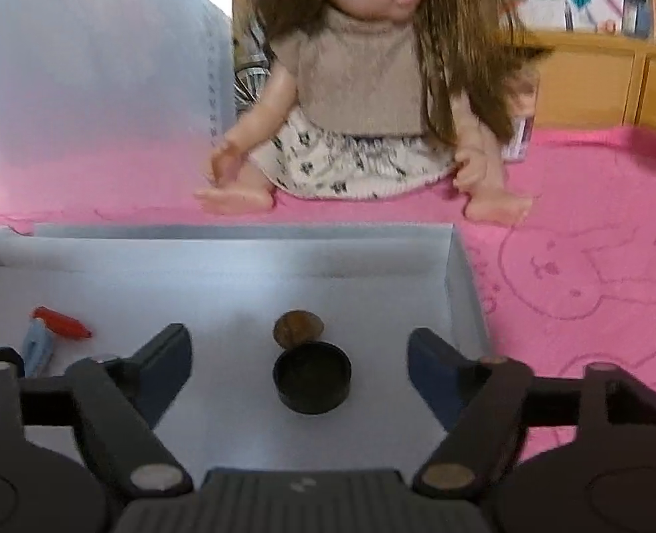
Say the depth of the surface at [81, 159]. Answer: Around 345 millimeters.
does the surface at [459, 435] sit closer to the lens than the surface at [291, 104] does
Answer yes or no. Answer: Yes.
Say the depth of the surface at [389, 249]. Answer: Around 262 millimeters.
